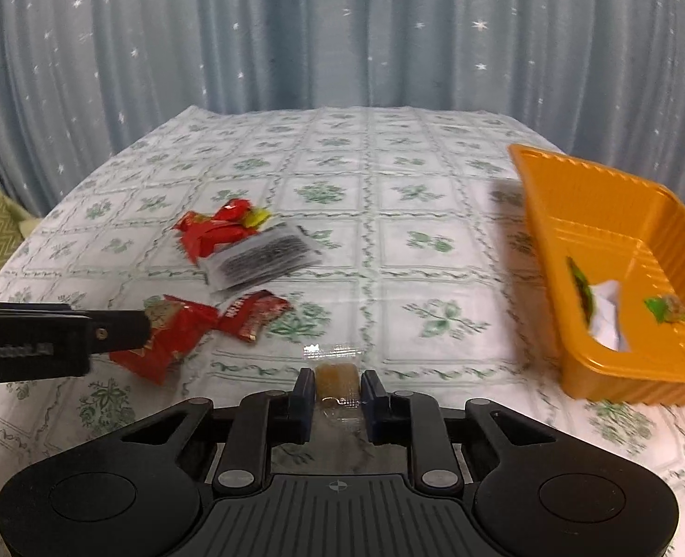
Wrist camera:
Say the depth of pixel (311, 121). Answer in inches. Around 23.4 inches.
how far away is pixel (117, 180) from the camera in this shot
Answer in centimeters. Around 44.5 centimeters.
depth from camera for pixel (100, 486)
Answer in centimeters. Around 4.3 centimeters.
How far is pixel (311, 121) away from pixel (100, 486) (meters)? Around 0.640 meters.
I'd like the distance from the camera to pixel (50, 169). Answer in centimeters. Around 81.2 centimeters.
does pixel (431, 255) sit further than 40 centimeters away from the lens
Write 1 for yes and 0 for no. 0
